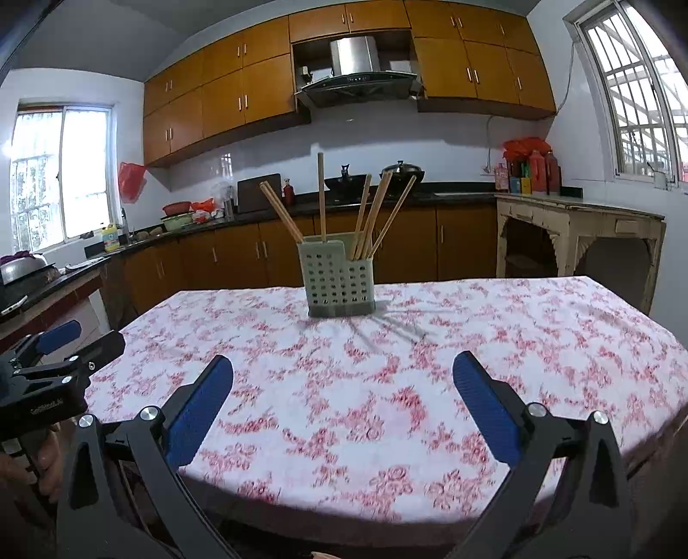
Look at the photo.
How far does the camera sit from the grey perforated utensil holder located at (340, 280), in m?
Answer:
0.47 m
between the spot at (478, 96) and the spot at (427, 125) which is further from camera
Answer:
the spot at (427, 125)
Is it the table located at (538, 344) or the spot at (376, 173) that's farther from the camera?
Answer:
the spot at (376, 173)
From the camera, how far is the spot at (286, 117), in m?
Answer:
1.67 m
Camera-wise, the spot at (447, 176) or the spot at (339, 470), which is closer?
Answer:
the spot at (339, 470)
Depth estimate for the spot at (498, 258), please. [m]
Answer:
1.45 m
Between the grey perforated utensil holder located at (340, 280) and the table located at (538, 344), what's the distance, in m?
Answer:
0.35 m
